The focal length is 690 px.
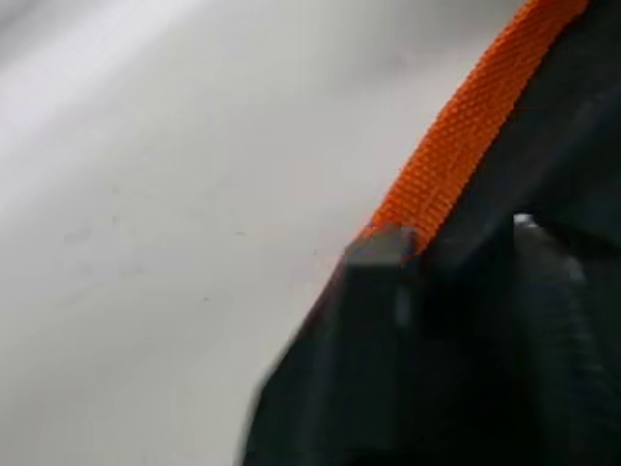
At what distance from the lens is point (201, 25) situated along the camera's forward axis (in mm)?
186

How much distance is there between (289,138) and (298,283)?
0.119 feet

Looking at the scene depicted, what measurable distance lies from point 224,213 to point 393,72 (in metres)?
0.046

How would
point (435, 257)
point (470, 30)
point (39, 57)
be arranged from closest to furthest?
1. point (435, 257)
2. point (470, 30)
3. point (39, 57)

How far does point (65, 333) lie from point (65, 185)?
42 millimetres

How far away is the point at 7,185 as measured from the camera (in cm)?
18.9

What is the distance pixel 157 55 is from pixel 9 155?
0.048 metres

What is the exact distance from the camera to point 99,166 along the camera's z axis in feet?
0.576

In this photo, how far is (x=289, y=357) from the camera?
0.241 feet

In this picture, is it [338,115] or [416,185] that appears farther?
[338,115]

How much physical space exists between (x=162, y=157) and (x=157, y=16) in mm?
54

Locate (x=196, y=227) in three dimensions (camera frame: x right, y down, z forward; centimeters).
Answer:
(-2.4, -0.1, 15.0)

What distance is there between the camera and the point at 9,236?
0.178 m

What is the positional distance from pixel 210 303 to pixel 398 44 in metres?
0.068

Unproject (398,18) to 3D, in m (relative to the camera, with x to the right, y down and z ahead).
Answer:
(0.020, -0.049, 0.152)

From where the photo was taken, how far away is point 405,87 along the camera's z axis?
14.1 centimetres

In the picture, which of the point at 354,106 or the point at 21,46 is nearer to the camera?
the point at 354,106

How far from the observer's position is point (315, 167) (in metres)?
0.142

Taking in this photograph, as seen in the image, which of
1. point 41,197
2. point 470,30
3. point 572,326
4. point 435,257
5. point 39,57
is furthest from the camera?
point 39,57

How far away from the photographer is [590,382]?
6.2 centimetres

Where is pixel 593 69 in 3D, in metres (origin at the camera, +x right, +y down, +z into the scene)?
(0.047, -0.027, 0.108)

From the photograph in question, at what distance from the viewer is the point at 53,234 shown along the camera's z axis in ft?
0.559

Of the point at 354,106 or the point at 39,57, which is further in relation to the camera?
the point at 39,57
